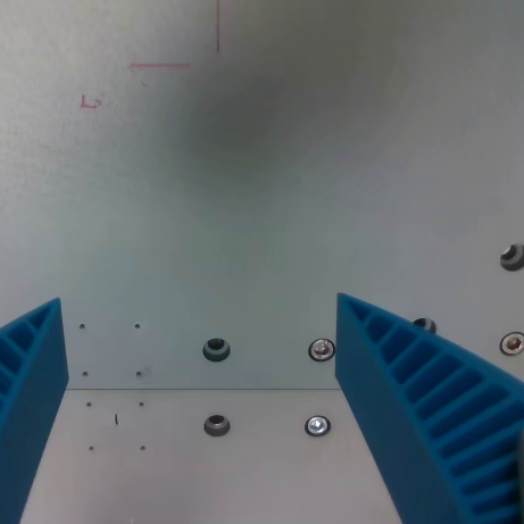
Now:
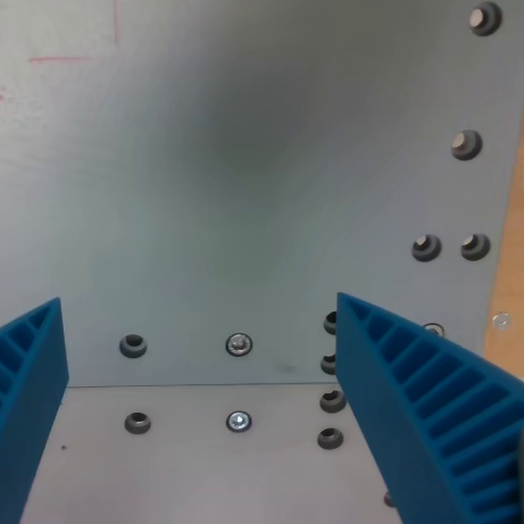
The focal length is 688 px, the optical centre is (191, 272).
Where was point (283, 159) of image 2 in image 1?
[377, 168]
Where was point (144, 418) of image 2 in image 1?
[222, 421]
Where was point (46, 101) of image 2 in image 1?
[147, 110]
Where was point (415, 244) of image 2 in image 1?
[502, 254]
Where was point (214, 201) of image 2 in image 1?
[306, 209]
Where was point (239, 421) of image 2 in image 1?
[317, 425]
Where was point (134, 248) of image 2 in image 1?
[224, 254]
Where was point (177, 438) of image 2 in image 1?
[255, 441]
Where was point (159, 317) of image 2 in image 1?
[244, 322]
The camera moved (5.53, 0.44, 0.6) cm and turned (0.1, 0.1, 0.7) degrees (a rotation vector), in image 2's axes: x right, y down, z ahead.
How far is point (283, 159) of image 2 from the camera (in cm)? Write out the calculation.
Match in image 1: (377, 168)
Lens distortion: small
Corrected for the turn = (377, 168) rotated by (-0.1, -0.1, -0.7) degrees = (374, 167)
Shift in x = 374 - 283 = 91 px
Pixels from centre = 374 - 191 = 183 px
Depth = (focal length × move right - pixels from centre × move ahead) / shift = (688 × 5.53 - 183 × 0.6) / 91 = (3804.64 - 109.8) / 91 = 3694.84 / 91 = 40.6 cm
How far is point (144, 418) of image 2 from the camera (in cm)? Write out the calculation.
Match in image 1: (222, 421)
Lens distortion: small
Corrected for the turn = (222, 421) rotated by (-0.1, -0.1, -0.7) degrees = (223, 422)
Shift in x = 223 - 144 = 79 px
Pixels from centre = 223 - 191 = 32 px
Depth = (focal length × move right - pixels from centre × move ahead) / shift = (688 × 5.53 - 32 × 0.6) / 79 = (3804.64 - 19.2) / 79 = 3785.44 / 79 = 47.9 cm
